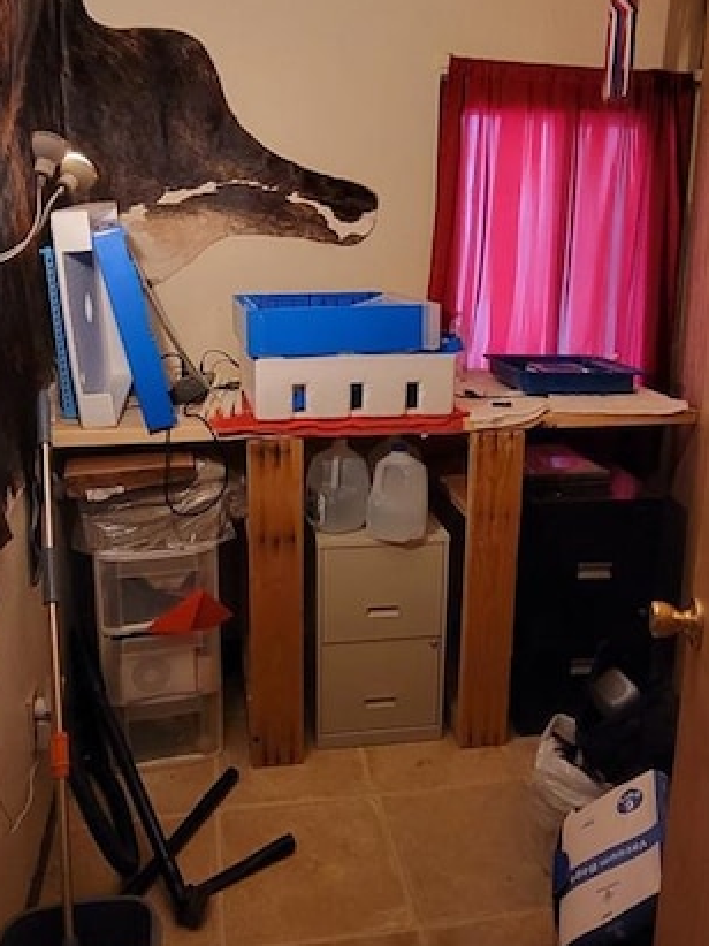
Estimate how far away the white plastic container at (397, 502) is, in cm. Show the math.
Edge pixels: (397, 445), (397, 545)
Real span ≈ 27.9 cm
Apparent span = 545 − 445 = 100 px
Focal length ≈ 760 px
Distance = focal length × real span ÷ apparent span = 760 × 27.9 ÷ 100 = 212.0 cm
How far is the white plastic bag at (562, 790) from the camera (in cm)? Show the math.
Edge pixels: (565, 715), (551, 867)
Real span ≈ 36.7 cm
Apparent span = √((565 − 551)² + (867 − 715)²) = 153 px
Distance = focal length × real span ÷ apparent span = 760 × 36.7 ÷ 153 = 182.3 cm
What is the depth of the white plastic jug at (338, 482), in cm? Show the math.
Edge pixels: (338, 441), (338, 535)
Real span ≈ 27.0 cm
Apparent span = 535 − 441 = 94 px
Distance = focal length × real span ÷ apparent span = 760 × 27.0 ÷ 94 = 218.3 cm
